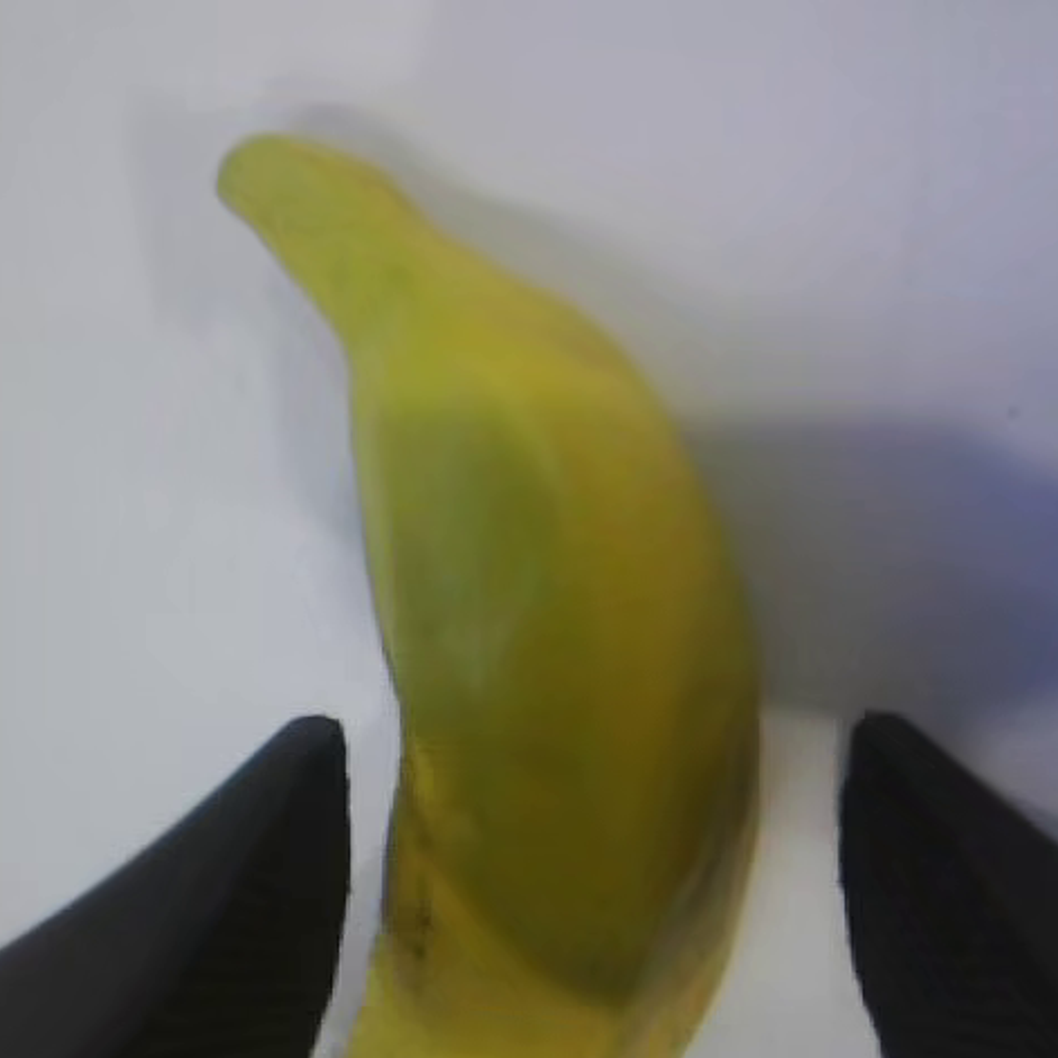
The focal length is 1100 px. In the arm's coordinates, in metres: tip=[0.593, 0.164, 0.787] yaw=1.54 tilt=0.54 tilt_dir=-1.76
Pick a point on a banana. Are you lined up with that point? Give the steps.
Banana: pixel (533, 675)
Going straight down, the gripper lands at: (599, 792)
Gap right in the picture ≈ 0.003 m
Gap up in the picture ≈ 0.022 m
Picture right, in the arm's axes = (cos(yaw), sin(yaw)) = (cos(1.54), sin(1.54)) = (0.031, 1.000)
Picture up, in the arm's axes = (-sin(yaw), cos(yaw)) = (-1.000, 0.031)
Move = gap right · picture right + gap up · picture up = 0.003 · (0.031, 1.000) + 0.022 · (-1.000, 0.031) = (-0.022, 0.004) m
New position = tip + move = (0.593, 0.164) + (-0.022, 0.004) = (0.571, 0.168) m
Distance to move = √((-0.022)² + 0.004²) = 0.022 m
Lined up (within 0.02 m)? 0.022 ≥ 0.02, so no
